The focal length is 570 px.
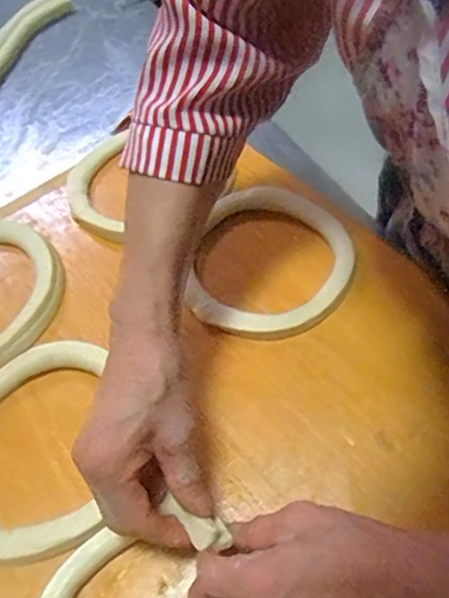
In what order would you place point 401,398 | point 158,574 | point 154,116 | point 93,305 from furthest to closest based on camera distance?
point 93,305
point 401,398
point 158,574
point 154,116

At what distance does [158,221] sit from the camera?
350mm

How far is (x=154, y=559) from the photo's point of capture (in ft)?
1.278

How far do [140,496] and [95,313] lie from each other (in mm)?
203

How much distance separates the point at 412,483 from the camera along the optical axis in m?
0.389

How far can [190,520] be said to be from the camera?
1.179ft

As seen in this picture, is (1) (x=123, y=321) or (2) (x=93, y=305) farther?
(2) (x=93, y=305)

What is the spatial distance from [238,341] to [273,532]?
166 millimetres

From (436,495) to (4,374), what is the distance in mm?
336

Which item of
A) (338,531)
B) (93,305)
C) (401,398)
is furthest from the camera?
(93,305)

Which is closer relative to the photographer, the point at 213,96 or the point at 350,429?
the point at 213,96

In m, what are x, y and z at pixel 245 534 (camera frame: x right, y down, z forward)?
(0.014, 0.142, 0.353)

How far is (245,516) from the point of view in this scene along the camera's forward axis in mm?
396

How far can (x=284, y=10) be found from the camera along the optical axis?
32.6 centimetres

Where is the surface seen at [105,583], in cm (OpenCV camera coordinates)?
(-7.5, 18.3, 38.6)

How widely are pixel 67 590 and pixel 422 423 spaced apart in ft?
0.857

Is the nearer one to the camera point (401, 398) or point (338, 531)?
point (338, 531)

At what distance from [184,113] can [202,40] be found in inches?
1.72

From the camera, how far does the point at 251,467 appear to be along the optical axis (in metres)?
0.413

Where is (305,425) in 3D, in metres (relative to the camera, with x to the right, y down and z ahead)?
(0.061, 0.093, 0.425)

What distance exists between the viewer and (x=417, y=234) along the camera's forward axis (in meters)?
0.454

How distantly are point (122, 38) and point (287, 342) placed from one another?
1.673 ft

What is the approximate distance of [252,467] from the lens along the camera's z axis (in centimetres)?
41.3
